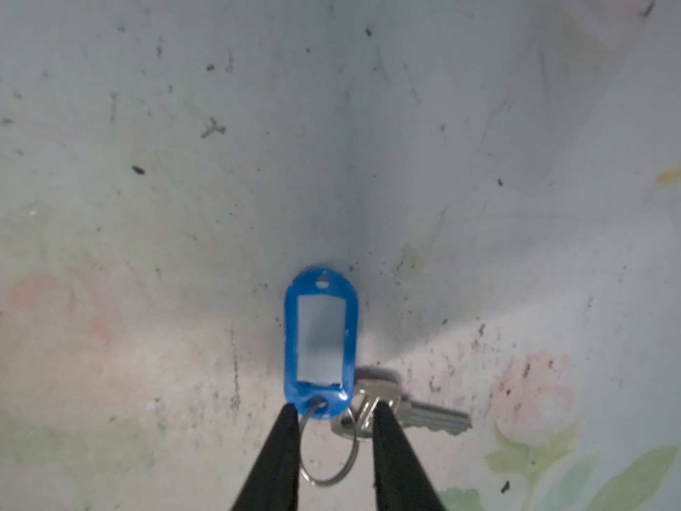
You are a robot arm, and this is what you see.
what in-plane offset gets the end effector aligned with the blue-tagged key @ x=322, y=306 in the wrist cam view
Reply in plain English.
I'd say 2 millimeters left and 25 millimeters up.

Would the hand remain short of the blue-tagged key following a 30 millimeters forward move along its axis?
No.

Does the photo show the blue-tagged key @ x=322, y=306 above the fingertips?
Yes.

